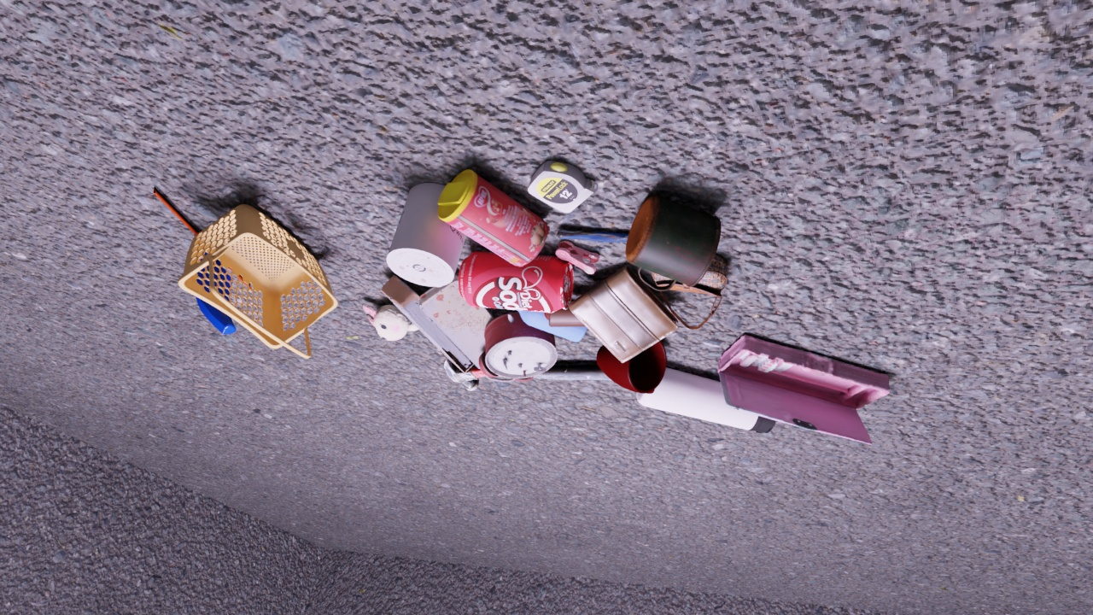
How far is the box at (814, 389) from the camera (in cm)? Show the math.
Endpoints: (725, 351), (886, 395)
Physical span ≈ 24.2 cm
Span in the image = √((886 − 725)² + (395 − 351)²) = 167 px
Focal length ≈ 780 px
Distance = focal length × physical span ÷ span in the image = 780 × 24.2 ÷ 167 = 113.0 cm
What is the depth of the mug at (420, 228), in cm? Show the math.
Endpoints: (444, 185), (410, 282)
Physical span ≈ 12.8 cm
Span in the image = √((444 − 410)² + (282 − 185)²) = 103 px
Distance = focal length × physical span ÷ span in the image = 780 × 12.8 ÷ 103 = 96.9 cm
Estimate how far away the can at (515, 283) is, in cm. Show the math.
Endpoints: (457, 278), (573, 285)
Physical span ≈ 15.4 cm
Span in the image = √((573 − 457)² + (285 − 278)²) = 116 px
Distance = focal length × physical span ÷ span in the image = 780 × 15.4 ÷ 116 = 103.6 cm
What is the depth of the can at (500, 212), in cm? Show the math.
Endpoints: (444, 187), (540, 251)
Physical span ≈ 13.6 cm
Span in the image = √((540 − 444)² + (251 − 187)²) = 115 px
Distance = focal length × physical span ÷ span in the image = 780 × 13.6 ÷ 115 = 92.2 cm
